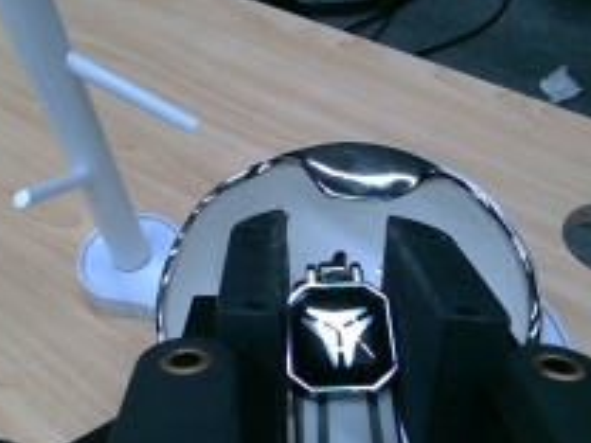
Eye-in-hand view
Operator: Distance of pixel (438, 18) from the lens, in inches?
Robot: 60.8
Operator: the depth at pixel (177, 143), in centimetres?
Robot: 39.9
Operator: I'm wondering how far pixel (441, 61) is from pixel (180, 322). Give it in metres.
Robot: 1.337
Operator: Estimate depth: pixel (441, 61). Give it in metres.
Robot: 1.436
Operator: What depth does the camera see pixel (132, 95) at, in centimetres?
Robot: 23.8
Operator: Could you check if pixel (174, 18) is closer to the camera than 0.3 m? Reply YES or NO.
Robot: NO.
